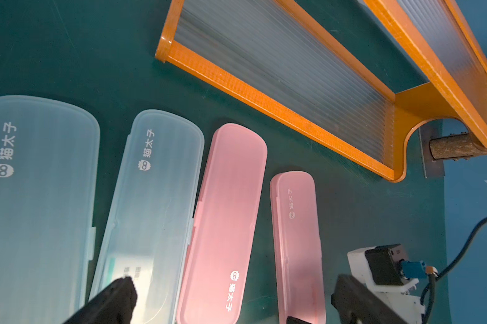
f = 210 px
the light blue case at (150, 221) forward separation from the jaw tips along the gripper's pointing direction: 89 mm
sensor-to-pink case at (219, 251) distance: 228 mm
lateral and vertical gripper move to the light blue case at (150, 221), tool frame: 79 mm to the left, 49 mm down
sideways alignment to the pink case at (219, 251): 18 mm to the left
